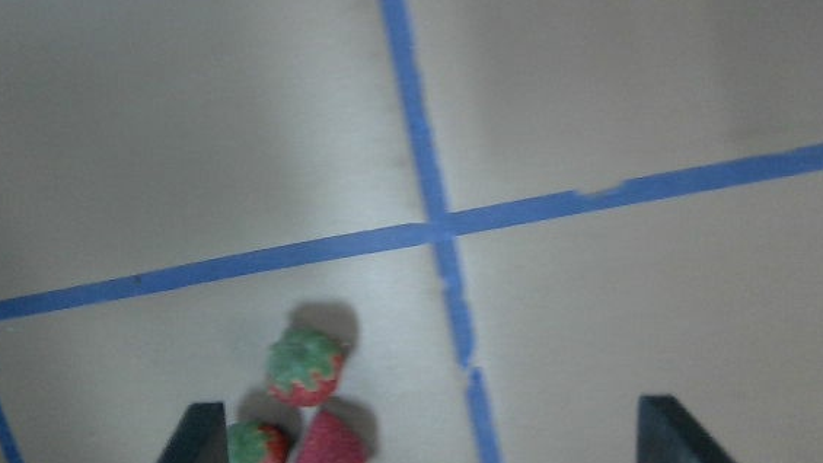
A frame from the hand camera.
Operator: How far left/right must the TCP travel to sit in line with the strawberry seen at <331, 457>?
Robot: Left: 3.2 centimeters.
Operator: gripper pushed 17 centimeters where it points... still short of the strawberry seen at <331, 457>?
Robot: No.
